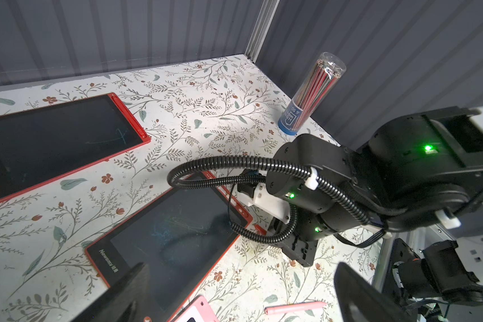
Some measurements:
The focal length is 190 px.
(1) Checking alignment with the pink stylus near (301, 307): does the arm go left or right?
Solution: Right.
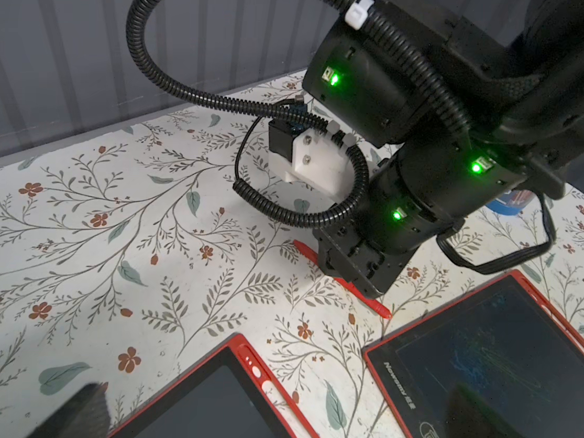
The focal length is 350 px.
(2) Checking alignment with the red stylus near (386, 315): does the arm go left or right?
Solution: Right.
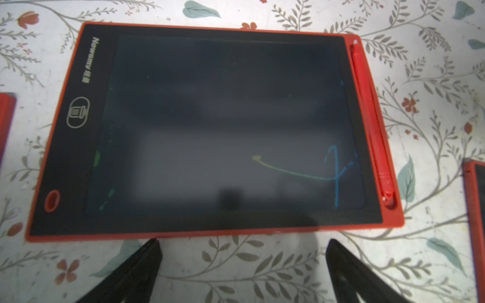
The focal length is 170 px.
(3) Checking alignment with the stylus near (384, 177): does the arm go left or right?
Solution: Right.
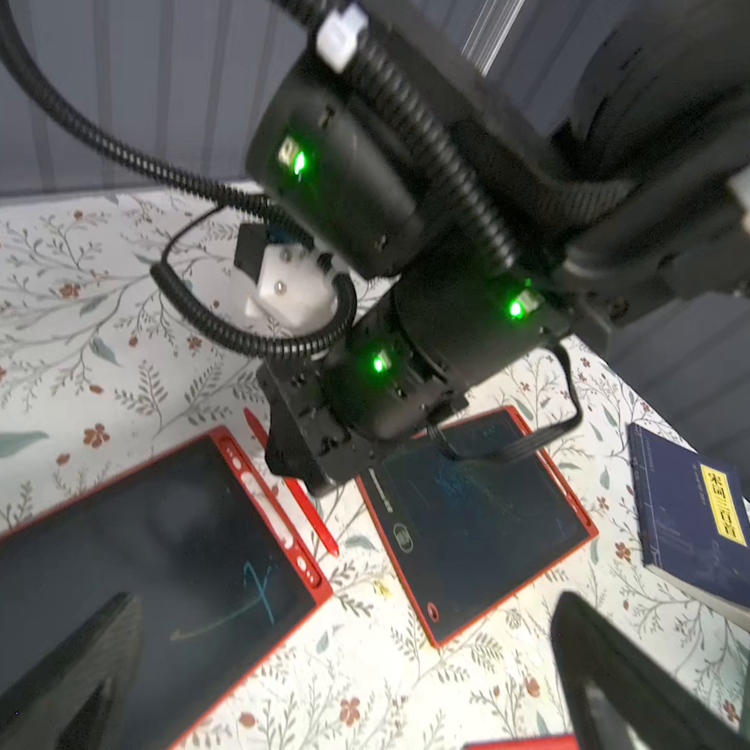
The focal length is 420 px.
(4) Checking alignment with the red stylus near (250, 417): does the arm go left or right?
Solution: Left.
